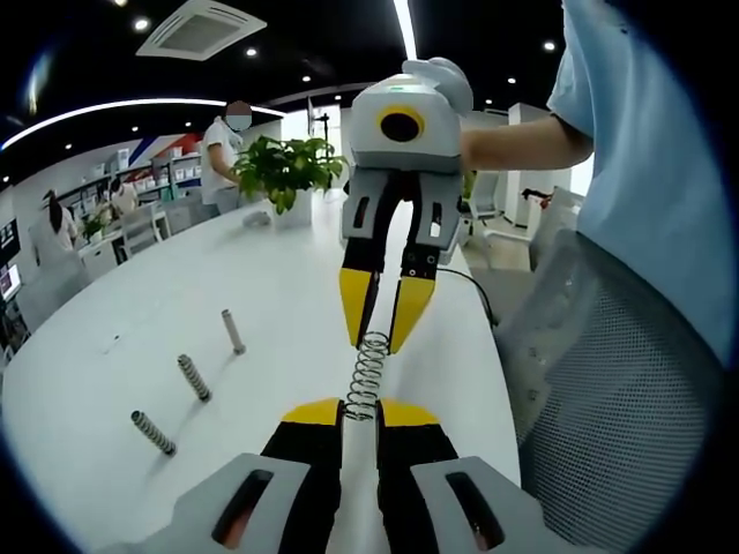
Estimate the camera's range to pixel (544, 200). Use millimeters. Approximately 2586 millimeters.
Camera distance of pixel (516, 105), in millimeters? Looks like 2839 millimeters.
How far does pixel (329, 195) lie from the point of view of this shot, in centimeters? Depth: 148.9 centimeters.
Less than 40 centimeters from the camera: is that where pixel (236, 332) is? Yes.
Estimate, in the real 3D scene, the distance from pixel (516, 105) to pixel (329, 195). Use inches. It's about 167.7 inches.
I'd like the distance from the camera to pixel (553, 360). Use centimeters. Close to 19.4 centimeters.
